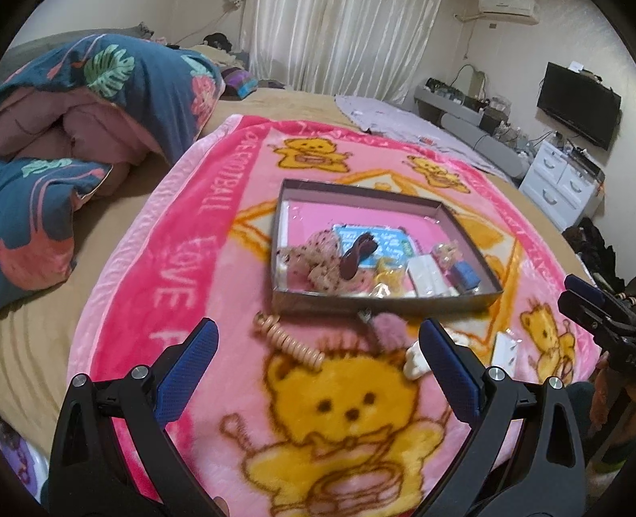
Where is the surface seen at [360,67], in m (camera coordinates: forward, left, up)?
(2.085, -0.464, 2.066)

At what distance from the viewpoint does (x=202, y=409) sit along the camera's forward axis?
0.160m

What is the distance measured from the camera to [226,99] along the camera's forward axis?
3.233 ft

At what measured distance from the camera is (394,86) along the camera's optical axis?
227.6 cm

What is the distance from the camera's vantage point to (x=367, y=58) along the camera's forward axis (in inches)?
78.97

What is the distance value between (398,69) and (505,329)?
297.6 cm

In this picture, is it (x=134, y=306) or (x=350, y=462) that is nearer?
(x=350, y=462)

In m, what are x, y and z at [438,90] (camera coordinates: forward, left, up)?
(2.192, -1.443, 1.989)

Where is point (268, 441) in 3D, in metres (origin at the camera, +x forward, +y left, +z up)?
(0.151, 0.038, -0.142)

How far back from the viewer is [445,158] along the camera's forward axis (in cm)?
78.2

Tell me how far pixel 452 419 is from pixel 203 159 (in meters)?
0.577

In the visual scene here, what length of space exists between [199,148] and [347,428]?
52.9cm

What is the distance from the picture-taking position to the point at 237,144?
530mm

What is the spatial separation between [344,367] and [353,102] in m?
1.542

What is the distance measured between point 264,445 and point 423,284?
0.815 feet

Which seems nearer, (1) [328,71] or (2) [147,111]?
(2) [147,111]

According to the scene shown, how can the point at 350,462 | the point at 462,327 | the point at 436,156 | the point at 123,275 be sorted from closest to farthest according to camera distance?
the point at 350,462
the point at 123,275
the point at 462,327
the point at 436,156

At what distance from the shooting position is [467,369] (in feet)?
0.225

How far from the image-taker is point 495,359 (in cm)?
21.9

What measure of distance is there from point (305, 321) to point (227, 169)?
13.73 inches

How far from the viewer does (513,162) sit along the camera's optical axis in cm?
133.5

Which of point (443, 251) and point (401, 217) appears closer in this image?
point (443, 251)

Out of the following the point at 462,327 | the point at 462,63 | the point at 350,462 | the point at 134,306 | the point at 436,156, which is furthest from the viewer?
the point at 462,63
